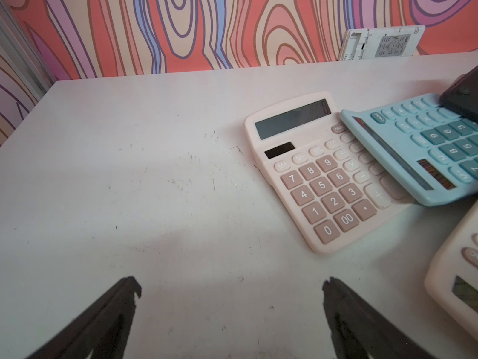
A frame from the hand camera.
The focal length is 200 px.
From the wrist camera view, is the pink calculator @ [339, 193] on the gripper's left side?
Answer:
No.
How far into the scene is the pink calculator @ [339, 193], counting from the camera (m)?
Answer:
About 0.186 metres.
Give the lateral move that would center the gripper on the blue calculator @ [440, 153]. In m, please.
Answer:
Right by 0.209 metres.
